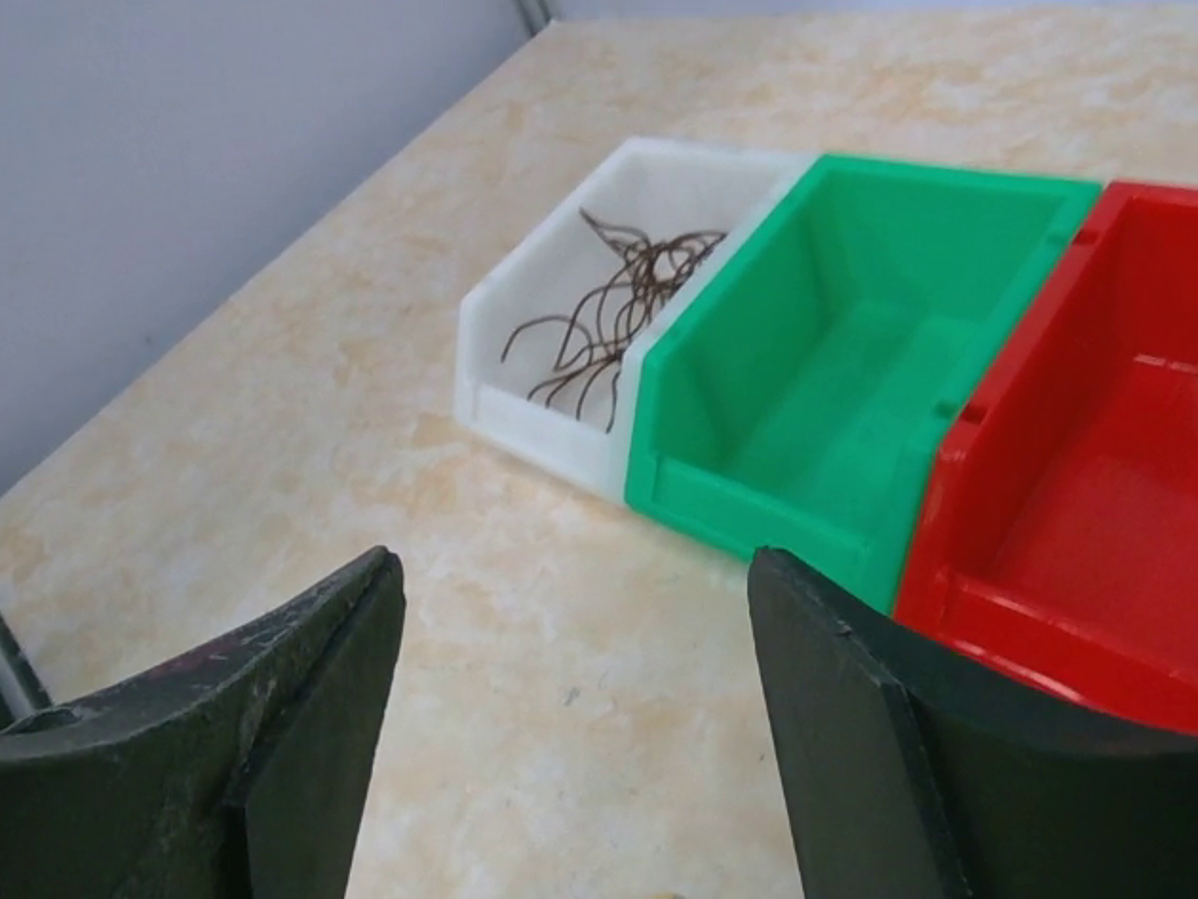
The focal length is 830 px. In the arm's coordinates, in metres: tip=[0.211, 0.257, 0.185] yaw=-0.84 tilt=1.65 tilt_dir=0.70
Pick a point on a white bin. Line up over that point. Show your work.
White bin: at (670, 187)
Spot straight below the gripper: (775, 872)
Gap right in the image ~ 0.008 m, ignoring height (the point only appears left of the landing spot because of the viewpoint)
Gap up in the image ~ 0.323 m
Image right, in the arm's axes = (cos(yaw), sin(yaw)) = (cos(-0.84), sin(-0.84)) = (0.667, -0.745)
Image up, in the arm's axes = (-sin(yaw), cos(yaw)) = (0.745, 0.667)
Move = gap right * image right + gap up * image up = 0.008 * (0.667, -0.745) + 0.323 * (0.745, 0.667) = (0.246, 0.209) m
Goal = tip + move = (0.211, 0.257) + (0.246, 0.209) = (0.457, 0.466) m
Length of the move = sqrt(0.246**2 + 0.209**2) = 0.323 m
Lined up to begin with (within 0.02 m)? 0.323 >= 0.02, so no
